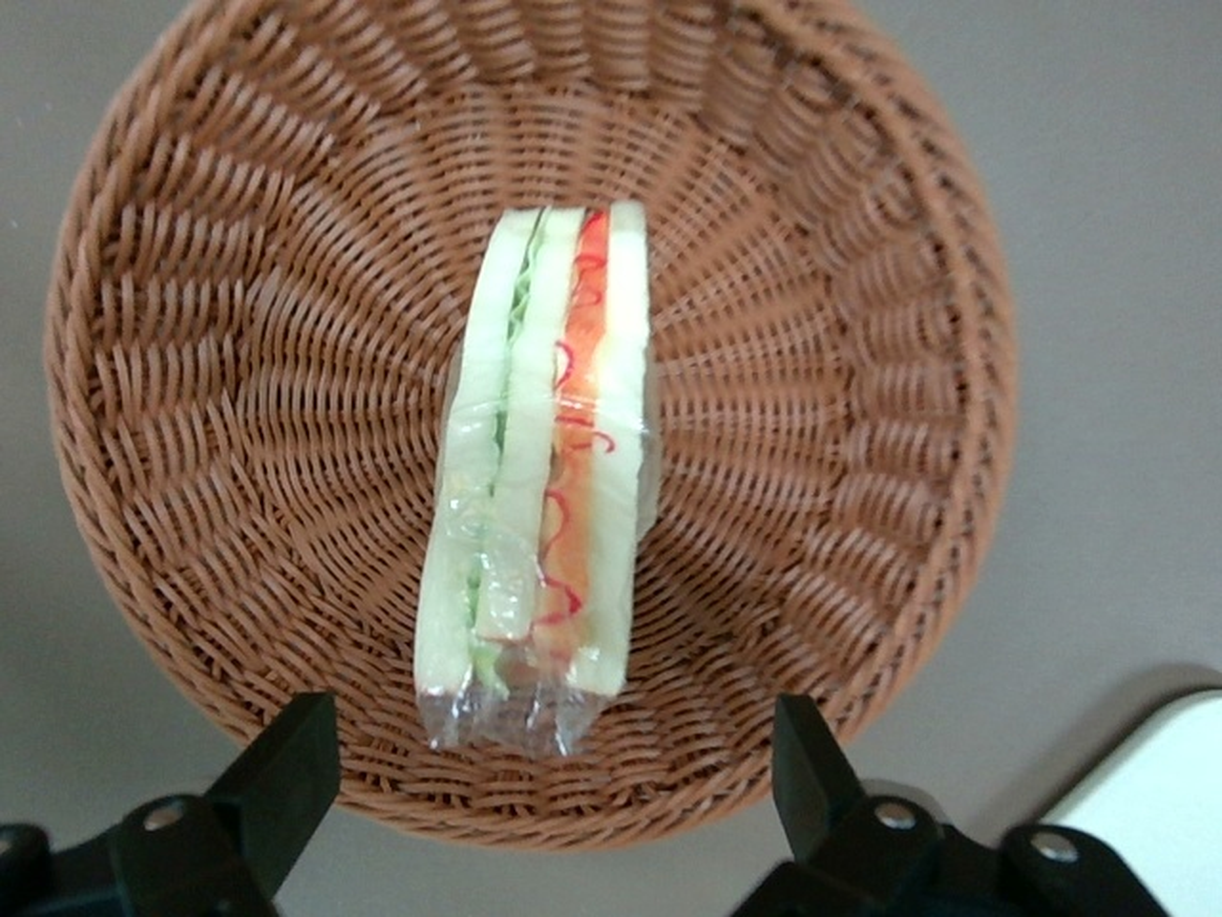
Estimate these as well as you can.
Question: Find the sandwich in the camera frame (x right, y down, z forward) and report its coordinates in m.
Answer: (-0.018, -0.002, 0.177)

